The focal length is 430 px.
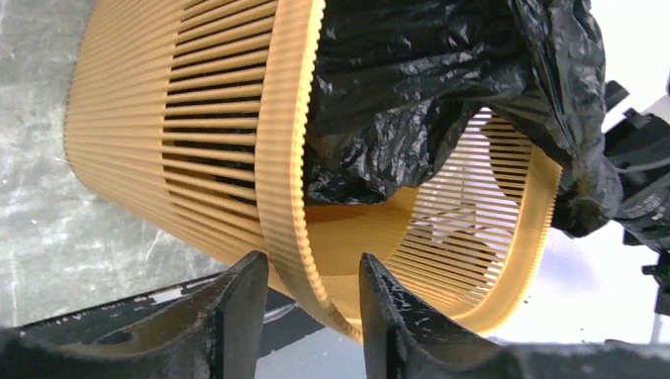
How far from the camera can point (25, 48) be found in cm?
31.1

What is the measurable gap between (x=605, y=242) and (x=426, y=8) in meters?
0.713

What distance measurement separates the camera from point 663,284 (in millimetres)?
394

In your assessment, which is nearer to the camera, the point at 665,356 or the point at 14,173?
the point at 665,356

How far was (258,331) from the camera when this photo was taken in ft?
0.419

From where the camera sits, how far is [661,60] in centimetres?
67.0

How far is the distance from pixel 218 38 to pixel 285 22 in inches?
1.83

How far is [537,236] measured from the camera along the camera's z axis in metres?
0.302

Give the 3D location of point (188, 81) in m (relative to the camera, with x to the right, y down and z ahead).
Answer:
(-0.063, -0.046, 0.184)

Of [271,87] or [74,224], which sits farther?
[74,224]

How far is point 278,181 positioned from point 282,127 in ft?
0.055

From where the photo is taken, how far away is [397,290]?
10.4 cm

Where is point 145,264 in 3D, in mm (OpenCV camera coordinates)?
(-177, 71, 394)

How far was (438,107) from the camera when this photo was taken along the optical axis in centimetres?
27.6

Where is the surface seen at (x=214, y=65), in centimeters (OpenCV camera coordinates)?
(-4.7, -4.8, 16.9)

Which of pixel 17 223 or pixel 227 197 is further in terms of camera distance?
pixel 17 223

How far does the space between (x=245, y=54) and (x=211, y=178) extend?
0.168 ft

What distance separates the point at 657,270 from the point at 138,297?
491mm

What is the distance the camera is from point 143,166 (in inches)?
8.77

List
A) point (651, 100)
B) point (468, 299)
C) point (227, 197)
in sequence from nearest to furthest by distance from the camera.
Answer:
point (227, 197)
point (468, 299)
point (651, 100)

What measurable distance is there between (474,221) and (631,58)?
571mm

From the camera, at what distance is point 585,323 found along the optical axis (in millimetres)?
764

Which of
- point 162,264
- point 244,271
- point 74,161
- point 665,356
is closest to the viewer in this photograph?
point 665,356
